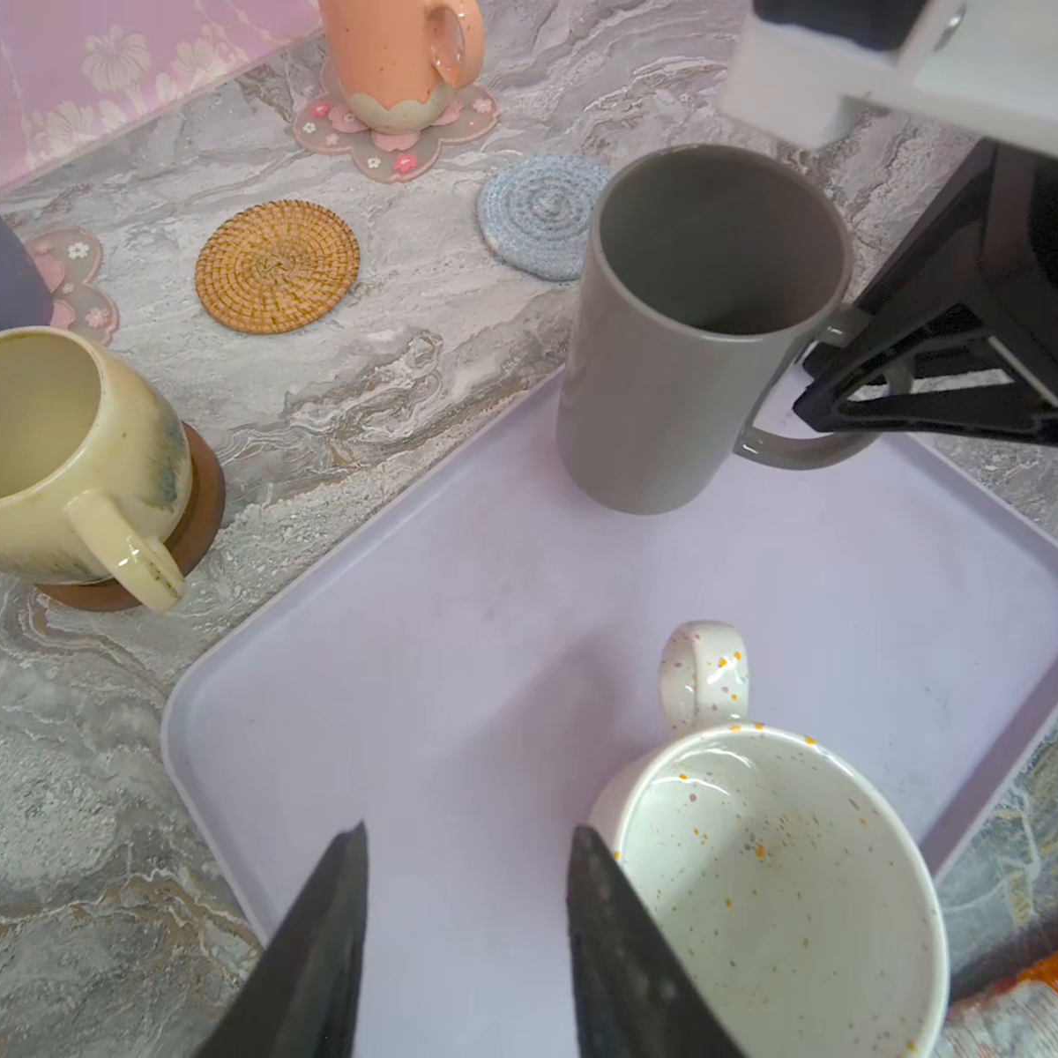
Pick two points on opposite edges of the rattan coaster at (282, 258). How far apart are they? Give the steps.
True span ~ 10.8 cm
Edge pixels: (198, 295), (355, 238)
Apparent span = sqrt((355 - 198)**2 + (295 - 238)**2) = 167 px
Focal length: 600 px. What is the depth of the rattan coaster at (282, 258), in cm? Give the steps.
Distance = focal length * true span / apparent span = 600 * 10.8 / 167 = 38.8 cm
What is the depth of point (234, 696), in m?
0.285
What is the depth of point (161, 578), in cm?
23.9
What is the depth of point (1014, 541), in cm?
29.7
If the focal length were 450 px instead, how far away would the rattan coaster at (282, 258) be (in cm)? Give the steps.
Distance = focal length * true span / apparent span = 450 * 10.8 / 167 = 29.1 cm
